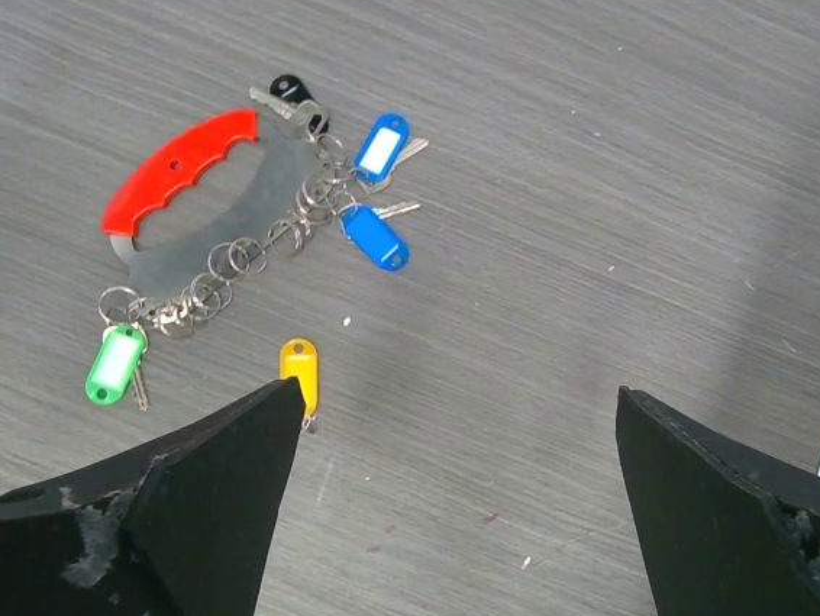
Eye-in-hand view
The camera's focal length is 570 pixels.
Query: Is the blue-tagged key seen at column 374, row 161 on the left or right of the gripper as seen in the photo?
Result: left
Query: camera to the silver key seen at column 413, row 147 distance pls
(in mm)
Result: 364 millimetres
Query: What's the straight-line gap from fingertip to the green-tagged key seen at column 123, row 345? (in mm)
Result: 274 millimetres
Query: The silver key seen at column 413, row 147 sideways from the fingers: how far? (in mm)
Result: left by 32 millimetres
